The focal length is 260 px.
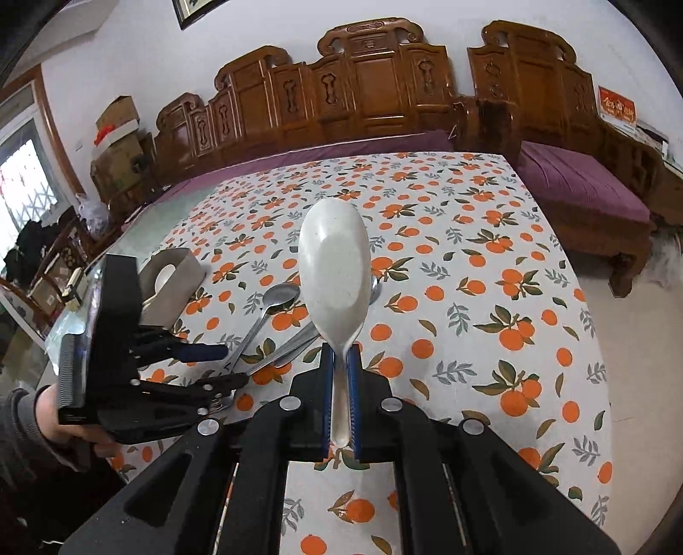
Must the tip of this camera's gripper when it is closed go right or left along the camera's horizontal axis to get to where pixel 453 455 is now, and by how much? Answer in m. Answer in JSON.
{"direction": "right", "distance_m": 0.033}

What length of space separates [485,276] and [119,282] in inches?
13.35

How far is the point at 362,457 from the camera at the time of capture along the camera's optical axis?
6.7 centimetres

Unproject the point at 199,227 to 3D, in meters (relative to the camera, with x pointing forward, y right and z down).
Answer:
(0.560, -0.340, -0.147)

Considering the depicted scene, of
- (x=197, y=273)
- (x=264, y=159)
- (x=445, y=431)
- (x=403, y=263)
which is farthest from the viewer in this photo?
(x=264, y=159)

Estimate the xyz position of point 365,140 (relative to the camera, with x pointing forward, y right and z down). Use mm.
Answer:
(1078, 117, -682)

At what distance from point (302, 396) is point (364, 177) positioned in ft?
1.704

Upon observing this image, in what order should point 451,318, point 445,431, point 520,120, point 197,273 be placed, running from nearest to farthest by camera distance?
1. point 445,431
2. point 451,318
3. point 197,273
4. point 520,120

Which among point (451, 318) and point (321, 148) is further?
point (321, 148)

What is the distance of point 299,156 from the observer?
3.662 feet

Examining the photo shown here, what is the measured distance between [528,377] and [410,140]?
1080 millimetres

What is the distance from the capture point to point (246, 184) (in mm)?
682

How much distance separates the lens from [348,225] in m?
0.107

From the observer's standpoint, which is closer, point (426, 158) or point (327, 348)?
point (327, 348)

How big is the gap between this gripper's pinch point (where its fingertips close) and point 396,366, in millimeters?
117

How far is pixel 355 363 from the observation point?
104mm

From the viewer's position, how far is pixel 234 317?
1.046ft

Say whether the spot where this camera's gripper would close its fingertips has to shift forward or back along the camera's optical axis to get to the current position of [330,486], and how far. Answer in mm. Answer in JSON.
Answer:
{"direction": "forward", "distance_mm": 36}

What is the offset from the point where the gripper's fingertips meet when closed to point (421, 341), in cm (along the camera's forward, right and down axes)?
(11.1, 7.7, 1.4)

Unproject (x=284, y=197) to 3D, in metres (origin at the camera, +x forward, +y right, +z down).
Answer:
(0.543, -0.121, -0.199)

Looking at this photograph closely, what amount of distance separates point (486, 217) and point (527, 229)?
6.8cm

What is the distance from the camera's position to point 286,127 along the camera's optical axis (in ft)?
3.979

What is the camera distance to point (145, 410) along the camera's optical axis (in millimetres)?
128

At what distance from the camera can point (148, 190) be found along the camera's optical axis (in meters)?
1.557

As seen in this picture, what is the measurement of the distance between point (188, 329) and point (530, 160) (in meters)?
1.021

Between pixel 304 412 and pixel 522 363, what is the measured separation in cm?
21.6

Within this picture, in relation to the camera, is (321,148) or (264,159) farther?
(264,159)
